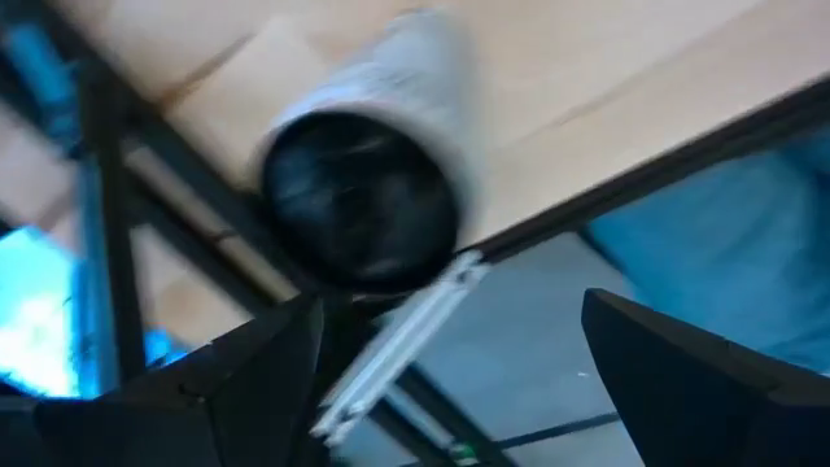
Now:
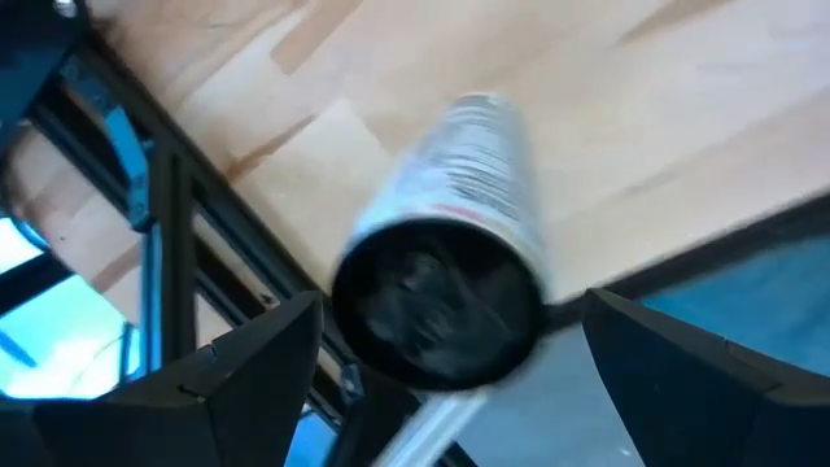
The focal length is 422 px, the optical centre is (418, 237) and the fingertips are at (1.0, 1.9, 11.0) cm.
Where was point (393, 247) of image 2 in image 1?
[309, 144]
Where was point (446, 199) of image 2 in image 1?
[362, 90]
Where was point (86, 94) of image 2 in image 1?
out of view
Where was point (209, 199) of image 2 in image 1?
[144, 129]
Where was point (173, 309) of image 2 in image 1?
[116, 244]
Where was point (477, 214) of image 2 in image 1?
[393, 103]
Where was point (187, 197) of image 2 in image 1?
[118, 128]
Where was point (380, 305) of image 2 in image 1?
[304, 207]
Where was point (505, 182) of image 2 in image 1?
[430, 77]
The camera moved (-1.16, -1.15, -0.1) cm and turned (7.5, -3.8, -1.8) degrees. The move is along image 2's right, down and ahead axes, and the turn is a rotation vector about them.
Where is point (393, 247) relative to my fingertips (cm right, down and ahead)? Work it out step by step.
Match in image 1: (309, 144)
Lens distortion: small
Without the rotation = (309, 144) rotated by (-7.5, 3.8, 1.8) degrees = (342, 199)
Parallax in x = 342 - 393 = -51 px
Pixels from centre = 342 - 418 = -76 px
Depth = (focal length · move right - pixels from centre · move ahead) / parallax = (422 · (-1.16) - (-76) · (-0.1)) / (-51) = (-489.52 - 7.6) / (-51) = -497.12 / (-51) = 9.7 cm
Right of the camera = (x - centre x) · depth / focal length = (393 - 418) · 9.7 / 422 = -0.6 cm
Down from the camera = (y - centre y) · depth / focal length = (247 - 237) · 9.7 / 422 = 0.2 cm
From the fingertips = (right, down, depth) - fingertips = (-0.6, 0.2, 9.7) - (1.0, 1.9, 11.0) = (-1.6, -1.7, -1.3) cm
Is that point where the fingertips would close? no
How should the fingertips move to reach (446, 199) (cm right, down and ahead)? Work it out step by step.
Match in image 1: (362, 90)
Lens distortion: small
Without the rotation = (362, 90) rotated by (-7.5, 3.8, 1.8) degrees = (395, 149)
Parallax in x = 395 - 446 = -51 px
Pixels from centre = 395 - 418 = -23 px
Depth = (focal length · move right - pixels from centre · move ahead) / parallax = (422 · (-1.16) - (-23) · (-0.1)) / (-51) = (-489.52 - 2.3) / (-51) = -491.82 / (-51) = 9.6 cm
Right of the camera = (x - centre x) · depth / focal length = (446 - 418) · 9.6 / 422 = 0.6 cm
Down from the camera = (y - centre y) · depth / focal length = (199 - 237) · 9.6 / 422 = -0.9 cm
From the fingertips = (right, down, depth) - fingertips = (0.6, -0.9, 9.6) - (1.0, 1.9, 11.0) = (-0.4, -2.8, -1.4) cm
Is that point where the fingertips would close? no
